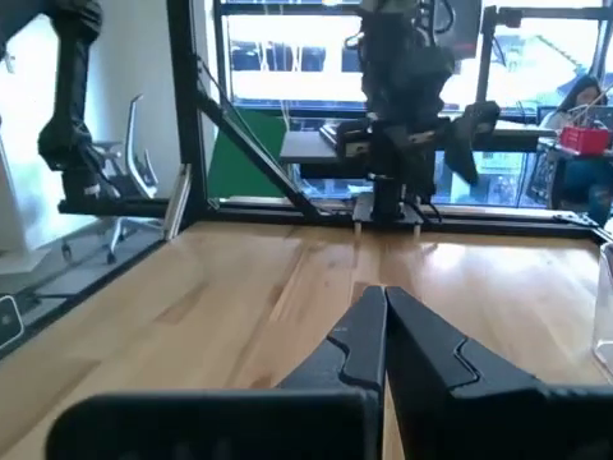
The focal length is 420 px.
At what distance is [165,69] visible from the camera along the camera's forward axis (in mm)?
3250

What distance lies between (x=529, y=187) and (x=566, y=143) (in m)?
0.76

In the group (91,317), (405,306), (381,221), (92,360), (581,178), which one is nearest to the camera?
(405,306)

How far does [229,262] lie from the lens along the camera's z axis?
2.031 ft

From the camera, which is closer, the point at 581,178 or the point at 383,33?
the point at 383,33

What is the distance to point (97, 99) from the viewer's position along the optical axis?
3361mm

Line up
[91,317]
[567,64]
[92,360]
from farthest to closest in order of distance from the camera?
[567,64], [91,317], [92,360]

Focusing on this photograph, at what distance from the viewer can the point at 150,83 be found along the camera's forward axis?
329.3 cm

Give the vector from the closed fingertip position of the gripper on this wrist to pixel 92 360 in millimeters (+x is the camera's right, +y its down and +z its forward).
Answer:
(-219, 102, 296)

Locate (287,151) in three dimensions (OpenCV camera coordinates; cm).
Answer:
(-5.0, -22.9, 122.6)

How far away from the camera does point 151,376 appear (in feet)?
1.25

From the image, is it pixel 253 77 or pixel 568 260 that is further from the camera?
pixel 253 77

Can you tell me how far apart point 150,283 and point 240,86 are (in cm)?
327.5

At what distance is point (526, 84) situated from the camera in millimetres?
3246

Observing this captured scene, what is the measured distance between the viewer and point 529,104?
10.609 ft

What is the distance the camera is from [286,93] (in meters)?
3.50

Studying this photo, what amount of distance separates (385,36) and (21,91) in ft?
10.29

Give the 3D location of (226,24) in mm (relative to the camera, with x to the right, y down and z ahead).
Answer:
(-635, -1655, 3425)

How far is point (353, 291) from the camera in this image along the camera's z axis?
0.52m

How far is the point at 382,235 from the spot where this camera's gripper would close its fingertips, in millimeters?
623

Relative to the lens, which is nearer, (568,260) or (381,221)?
(568,260)

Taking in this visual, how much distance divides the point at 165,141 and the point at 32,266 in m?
1.27

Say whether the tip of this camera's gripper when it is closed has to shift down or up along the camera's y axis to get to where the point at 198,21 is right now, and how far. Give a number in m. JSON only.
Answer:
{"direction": "up", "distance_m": 0.380}

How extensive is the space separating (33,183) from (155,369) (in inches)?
125.54

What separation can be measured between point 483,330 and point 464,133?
21.9cm

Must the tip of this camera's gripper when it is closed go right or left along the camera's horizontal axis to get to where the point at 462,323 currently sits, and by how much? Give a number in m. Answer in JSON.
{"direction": "right", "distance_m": 0.153}

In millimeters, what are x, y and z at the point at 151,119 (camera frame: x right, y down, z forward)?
(-1201, -864, 3379)
